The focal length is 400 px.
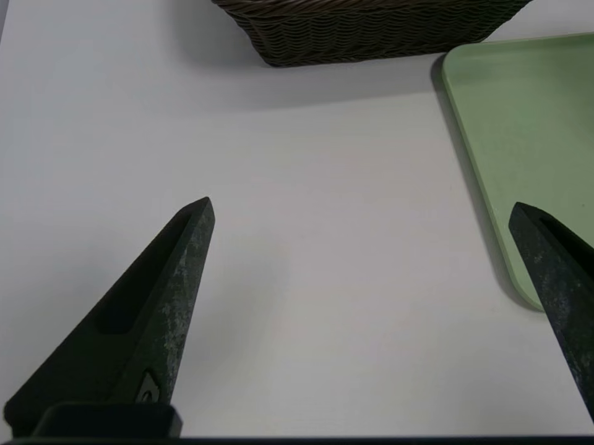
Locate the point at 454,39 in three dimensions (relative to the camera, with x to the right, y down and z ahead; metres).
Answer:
(0.154, -0.178, 0.376)

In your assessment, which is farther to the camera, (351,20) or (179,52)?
(179,52)

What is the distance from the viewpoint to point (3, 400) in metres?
0.29

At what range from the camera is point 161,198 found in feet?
1.13

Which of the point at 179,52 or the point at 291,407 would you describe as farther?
the point at 179,52

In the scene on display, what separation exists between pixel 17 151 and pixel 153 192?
134 mm

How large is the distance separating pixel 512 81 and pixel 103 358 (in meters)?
0.42

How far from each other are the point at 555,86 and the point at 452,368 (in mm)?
294

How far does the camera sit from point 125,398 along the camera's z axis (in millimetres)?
70

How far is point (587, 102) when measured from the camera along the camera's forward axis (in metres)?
0.36

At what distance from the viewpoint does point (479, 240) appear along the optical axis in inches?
12.36

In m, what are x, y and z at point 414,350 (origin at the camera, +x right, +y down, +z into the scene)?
(0.086, 0.093, 0.283)

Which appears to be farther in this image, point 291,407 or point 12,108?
point 12,108

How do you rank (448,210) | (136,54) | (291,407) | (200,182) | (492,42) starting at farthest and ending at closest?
(136,54) > (492,42) > (200,182) > (448,210) > (291,407)

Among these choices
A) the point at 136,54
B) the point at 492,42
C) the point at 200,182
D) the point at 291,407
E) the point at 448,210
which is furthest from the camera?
the point at 136,54

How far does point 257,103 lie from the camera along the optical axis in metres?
0.38

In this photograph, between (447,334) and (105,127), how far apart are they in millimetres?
344

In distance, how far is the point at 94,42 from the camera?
42.2 cm

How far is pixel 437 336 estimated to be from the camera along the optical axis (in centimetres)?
28.6

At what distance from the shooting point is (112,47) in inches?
16.43

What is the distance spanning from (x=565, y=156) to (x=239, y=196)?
0.29 metres

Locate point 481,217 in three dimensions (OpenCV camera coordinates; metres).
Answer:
(0.155, -0.004, 0.322)

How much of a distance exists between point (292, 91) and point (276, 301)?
0.665 ft
